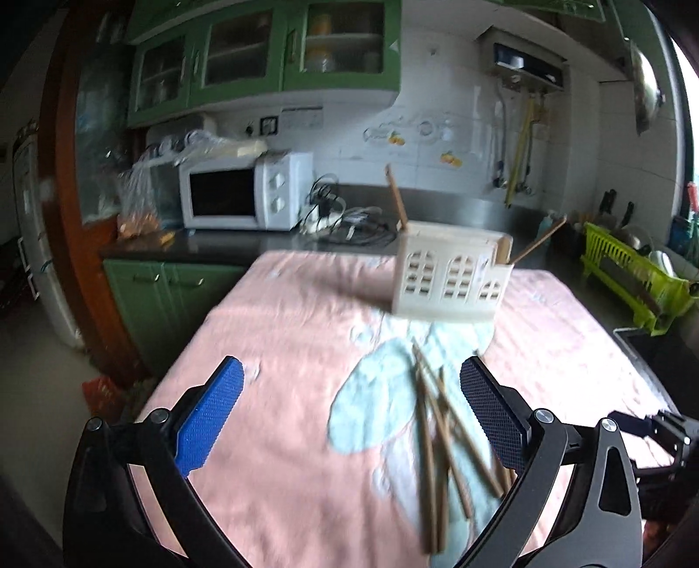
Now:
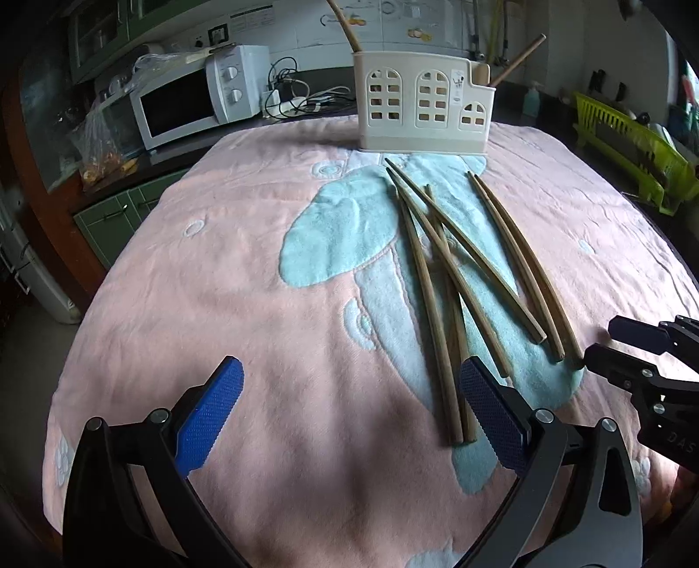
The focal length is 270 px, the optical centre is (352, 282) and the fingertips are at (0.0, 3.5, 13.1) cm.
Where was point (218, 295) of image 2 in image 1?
[282, 448]
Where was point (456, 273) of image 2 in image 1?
[449, 451]
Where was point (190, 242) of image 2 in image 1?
[249, 388]
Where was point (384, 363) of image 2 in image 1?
[395, 509]
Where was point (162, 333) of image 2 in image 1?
[236, 468]
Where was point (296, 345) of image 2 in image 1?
[341, 492]
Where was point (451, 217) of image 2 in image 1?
[454, 404]
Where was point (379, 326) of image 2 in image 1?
[395, 485]
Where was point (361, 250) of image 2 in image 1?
[387, 428]
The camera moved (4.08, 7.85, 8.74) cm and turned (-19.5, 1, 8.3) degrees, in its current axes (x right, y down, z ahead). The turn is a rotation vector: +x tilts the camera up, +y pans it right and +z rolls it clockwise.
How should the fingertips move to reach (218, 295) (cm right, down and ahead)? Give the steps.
In image 1: (282, 448)
Lens distortion: noticeable, but triangulation still works here
Without the rotation = (282, 448) rotated by (19.5, -1, -8.3) degrees = (302, 348)
Shift in x = 302 - 218 = 84 px
Pixels from centre = 302 - 352 = -50 px
Depth = (focal length * move right - pixels from centre * move ahead) / shift = (270 * 4.08 - (-50) * 8.74) / 84 = (1101.6 - (-437)) / 84 = 1538.6 / 84 = 18.3 cm
Right of the camera ~ -9.9 cm
Down from the camera ~ 0.9 cm
Offset = (right, down, depth) - fingertips = (-9.9, 0.9, 18.3) - (0.0, 3.5, 13.1) = (-9.9, -2.6, 5.2) cm
Between the fingers? no
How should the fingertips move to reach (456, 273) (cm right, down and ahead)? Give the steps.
In image 1: (449, 451)
Lens distortion: too large to triangulate
Estimated depth ~ 16.8 cm
Right of the camera ~ 6.9 cm
Down from the camera ~ -0.6 cm
Offset = (right, down, depth) - fingertips = (6.9, -0.6, 16.8) - (0.0, 3.5, 13.1) = (6.9, -4.1, 3.7) cm
Between the fingers? no
